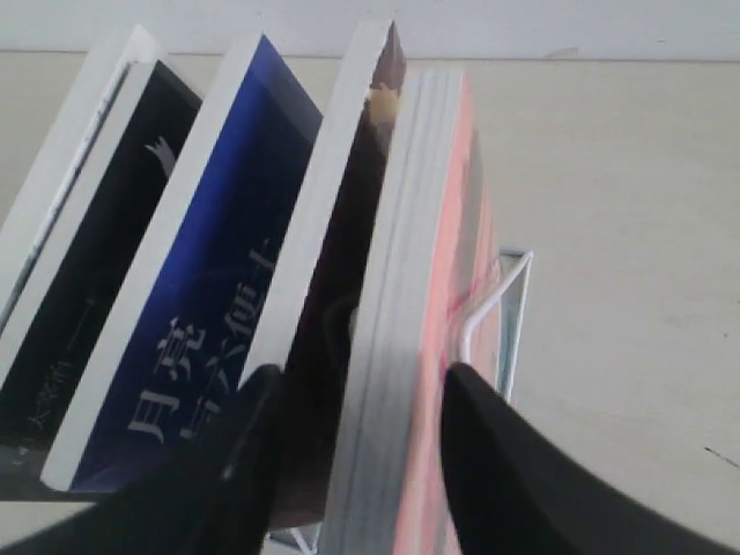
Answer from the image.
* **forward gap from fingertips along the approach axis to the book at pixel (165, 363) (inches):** 1.7
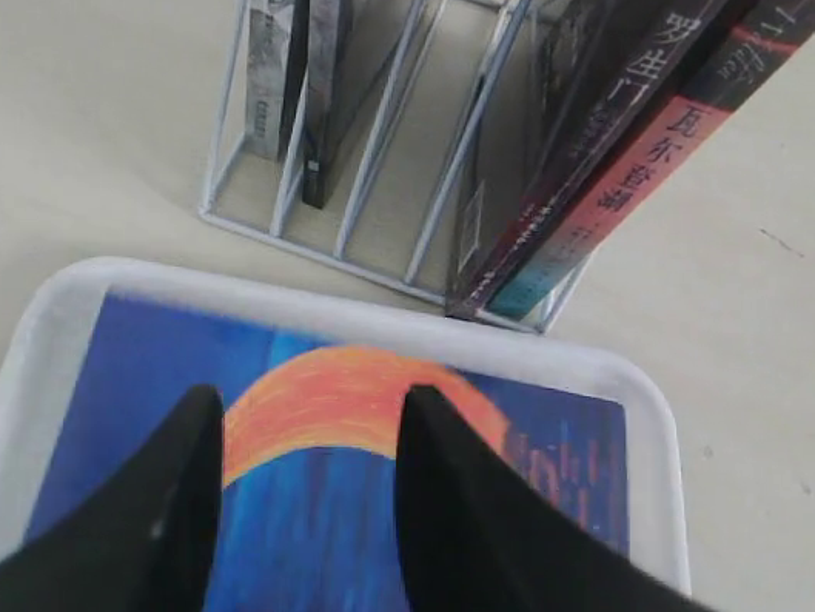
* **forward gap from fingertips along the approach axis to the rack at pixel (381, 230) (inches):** 9.2
